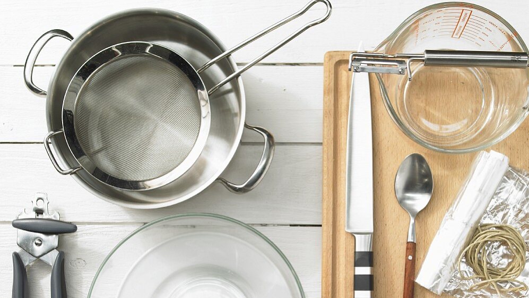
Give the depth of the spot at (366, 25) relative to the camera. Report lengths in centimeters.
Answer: 82.9 cm
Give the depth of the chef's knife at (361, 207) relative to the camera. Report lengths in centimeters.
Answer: 79.7 cm
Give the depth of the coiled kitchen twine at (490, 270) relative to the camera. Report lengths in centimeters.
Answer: 79.2 cm
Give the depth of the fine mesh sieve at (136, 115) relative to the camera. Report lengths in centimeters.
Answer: 78.5 cm
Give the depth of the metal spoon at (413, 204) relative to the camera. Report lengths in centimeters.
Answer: 79.7 cm
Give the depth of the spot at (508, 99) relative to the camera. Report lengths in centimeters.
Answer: 78.4 cm
